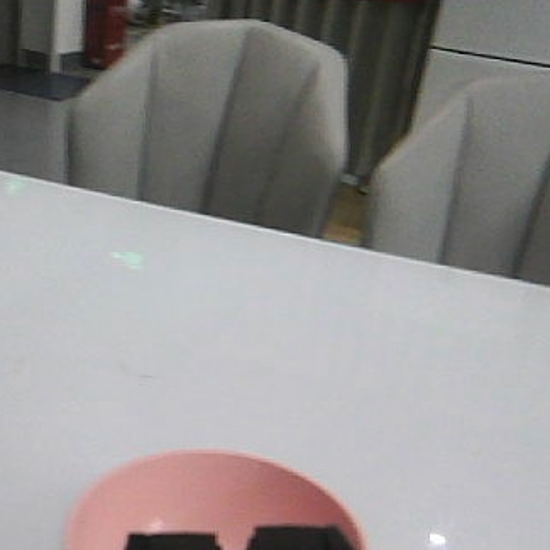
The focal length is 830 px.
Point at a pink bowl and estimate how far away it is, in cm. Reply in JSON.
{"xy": [192, 489], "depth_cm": 42.9}
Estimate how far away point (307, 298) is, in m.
0.780
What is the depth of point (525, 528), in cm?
49.9
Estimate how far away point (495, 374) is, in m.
0.680
